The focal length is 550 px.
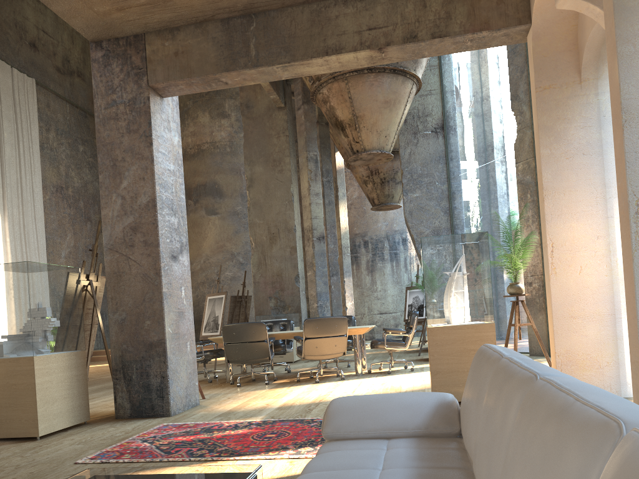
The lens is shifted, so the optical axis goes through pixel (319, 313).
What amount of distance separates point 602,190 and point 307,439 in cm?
333

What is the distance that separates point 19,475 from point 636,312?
12.6ft

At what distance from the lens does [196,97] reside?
1960cm

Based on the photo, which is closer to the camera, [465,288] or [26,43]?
[26,43]

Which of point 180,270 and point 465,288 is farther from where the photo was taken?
point 465,288

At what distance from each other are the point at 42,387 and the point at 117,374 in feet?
2.82

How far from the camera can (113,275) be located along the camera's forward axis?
5.57 m

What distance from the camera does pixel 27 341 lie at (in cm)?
2522

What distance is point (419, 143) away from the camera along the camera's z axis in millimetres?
11340

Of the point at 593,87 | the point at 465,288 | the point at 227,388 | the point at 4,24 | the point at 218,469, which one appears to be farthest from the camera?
the point at 465,288

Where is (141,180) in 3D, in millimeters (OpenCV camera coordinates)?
(-1789, -1337, 5505)

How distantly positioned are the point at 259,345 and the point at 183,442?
11.3 ft

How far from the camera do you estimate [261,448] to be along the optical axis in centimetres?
376

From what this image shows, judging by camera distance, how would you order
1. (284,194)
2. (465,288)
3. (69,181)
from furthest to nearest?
(465,288)
(69,181)
(284,194)

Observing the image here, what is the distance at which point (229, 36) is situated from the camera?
533 centimetres

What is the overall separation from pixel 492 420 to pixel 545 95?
4.37m

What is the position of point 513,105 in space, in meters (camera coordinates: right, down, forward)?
(3.22, -3.45, 9.09)

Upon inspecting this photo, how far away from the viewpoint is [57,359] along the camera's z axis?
5.01 metres

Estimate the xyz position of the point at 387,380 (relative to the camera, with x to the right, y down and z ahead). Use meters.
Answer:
(0.89, 0.87, 7.13)

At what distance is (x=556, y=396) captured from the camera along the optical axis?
3.17 feet

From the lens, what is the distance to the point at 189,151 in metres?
19.7

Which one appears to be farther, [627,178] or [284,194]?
[284,194]

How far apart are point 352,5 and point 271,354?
14.7ft
